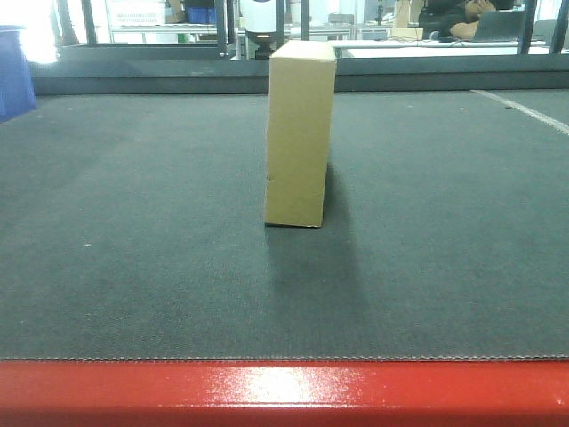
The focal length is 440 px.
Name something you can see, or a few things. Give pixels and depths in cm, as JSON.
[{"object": "tan cardboard box", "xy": [301, 74], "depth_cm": 35.4}, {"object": "blue plastic bin at left", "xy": [17, 92], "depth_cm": 88.8}, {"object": "dark metal frame structure", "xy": [218, 52], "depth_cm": 182.7}, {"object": "dark grey conveyor belt", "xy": [132, 192], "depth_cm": 52.5}]
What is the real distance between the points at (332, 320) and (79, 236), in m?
0.27
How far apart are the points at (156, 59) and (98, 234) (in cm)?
158.2
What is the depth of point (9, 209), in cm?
48.0
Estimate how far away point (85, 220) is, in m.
0.45
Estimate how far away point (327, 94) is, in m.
0.36
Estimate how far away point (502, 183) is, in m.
0.52
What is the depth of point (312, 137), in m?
0.37
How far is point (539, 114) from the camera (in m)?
0.84
